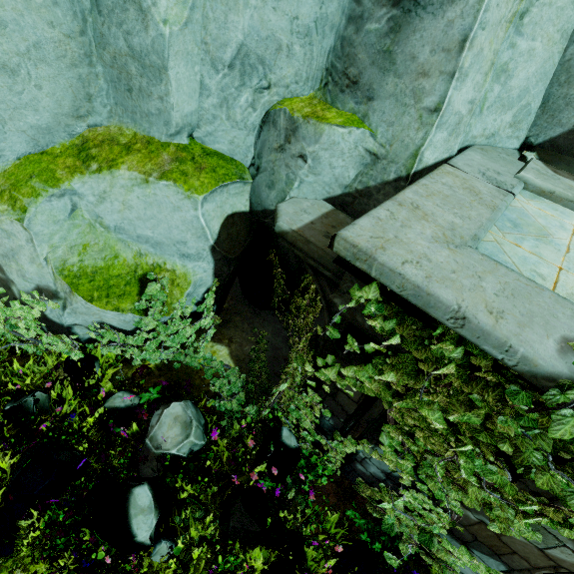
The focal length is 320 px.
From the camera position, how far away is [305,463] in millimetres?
4884

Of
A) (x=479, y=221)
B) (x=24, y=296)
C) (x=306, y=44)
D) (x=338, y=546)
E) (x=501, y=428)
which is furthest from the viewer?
(x=338, y=546)

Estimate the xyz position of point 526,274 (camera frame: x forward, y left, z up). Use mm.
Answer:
(2570, -1894, 102)

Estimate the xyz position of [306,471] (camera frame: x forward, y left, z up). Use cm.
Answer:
(451, -27, -260)

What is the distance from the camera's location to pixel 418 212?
2819mm

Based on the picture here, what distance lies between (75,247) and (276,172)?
9.73 feet

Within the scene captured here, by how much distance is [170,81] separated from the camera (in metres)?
3.82

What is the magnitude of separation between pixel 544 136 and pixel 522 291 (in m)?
3.32

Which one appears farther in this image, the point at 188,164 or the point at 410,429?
the point at 188,164

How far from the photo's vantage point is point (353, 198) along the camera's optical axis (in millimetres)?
4423

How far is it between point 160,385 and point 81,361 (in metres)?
1.19

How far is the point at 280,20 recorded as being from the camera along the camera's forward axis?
12.1 feet

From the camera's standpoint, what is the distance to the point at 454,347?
220 cm

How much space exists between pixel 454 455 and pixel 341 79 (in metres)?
4.25

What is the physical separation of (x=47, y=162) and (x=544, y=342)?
18.0ft

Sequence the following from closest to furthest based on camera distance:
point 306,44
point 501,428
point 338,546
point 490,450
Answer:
point 501,428
point 490,450
point 306,44
point 338,546

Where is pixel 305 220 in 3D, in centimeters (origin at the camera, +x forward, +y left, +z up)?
(349, -20, 73)

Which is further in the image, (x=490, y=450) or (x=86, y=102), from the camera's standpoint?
(x=86, y=102)

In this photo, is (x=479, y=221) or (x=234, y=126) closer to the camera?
(x=479, y=221)

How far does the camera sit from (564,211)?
139 inches

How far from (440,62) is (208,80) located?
2719 millimetres

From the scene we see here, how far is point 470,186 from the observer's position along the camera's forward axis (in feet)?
11.1

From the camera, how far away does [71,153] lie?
4191 millimetres
